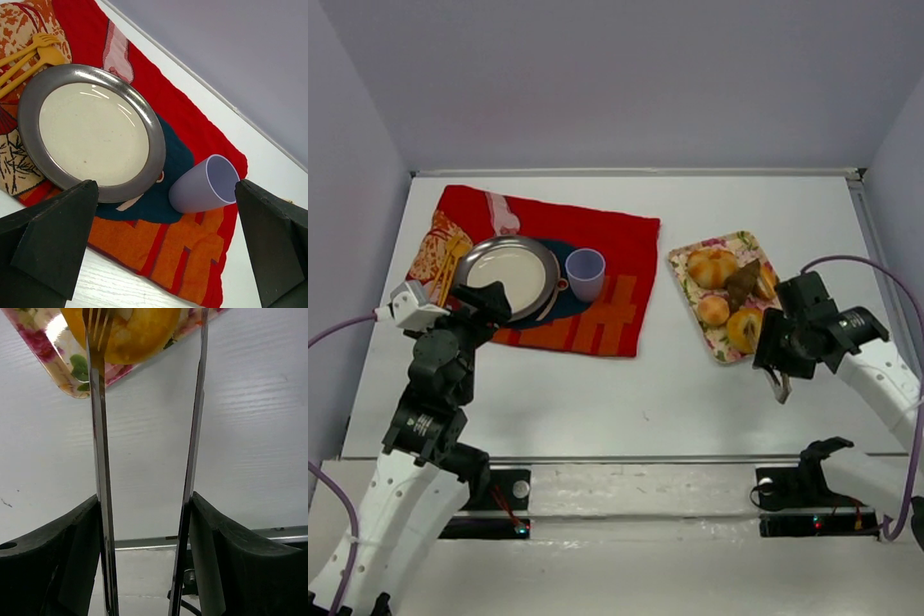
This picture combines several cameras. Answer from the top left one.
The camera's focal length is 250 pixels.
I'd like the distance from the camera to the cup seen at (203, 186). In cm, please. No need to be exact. 36 centimetres
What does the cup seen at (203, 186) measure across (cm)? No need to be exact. 7 centimetres
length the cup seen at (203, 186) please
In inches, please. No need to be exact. 5 inches
